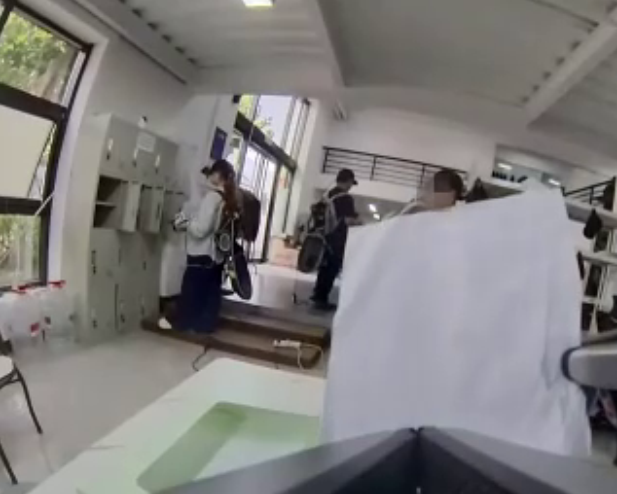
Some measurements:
what depth is the point at (277, 360) at
Measure in m. Return JSON.
Answer: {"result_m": 2.5}
Depth-wise, which is further back, the point at (201, 389) or the point at (154, 247)? Return JSON.
Answer: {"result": "point at (154, 247)"}
Which lies at a shorter distance from the camera: the point at (176, 296) or the point at (218, 216)? Return JSON.
Answer: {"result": "point at (218, 216)"}
How much distance separates the camera from the point at (505, 74) in m? Return JSON.
Answer: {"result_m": 2.1}
Determine the distance from the point at (218, 216) to the point at (505, 74). Measure in m. Return JSON.
Answer: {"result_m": 2.9}
